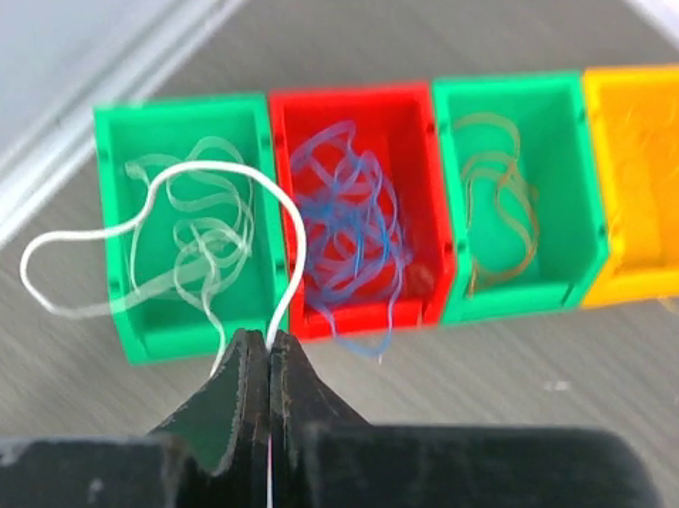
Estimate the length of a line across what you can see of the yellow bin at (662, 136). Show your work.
Physical size ≈ 18.4 cm
Opposite edges: (657, 67), (657, 297)
Size in the image = 297 − 67 = 230 px
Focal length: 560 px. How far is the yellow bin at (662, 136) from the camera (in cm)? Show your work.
Depth = focal length × physical size / size in the image = 560 × 18.4 / 230 = 44.8 cm
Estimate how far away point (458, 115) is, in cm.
45.3
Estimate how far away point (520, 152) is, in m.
0.484
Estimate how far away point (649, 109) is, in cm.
46.7
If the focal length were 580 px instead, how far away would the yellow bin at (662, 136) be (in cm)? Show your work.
Depth = focal length × physical size / size in the image = 580 × 18.4 / 230 = 46.4 cm
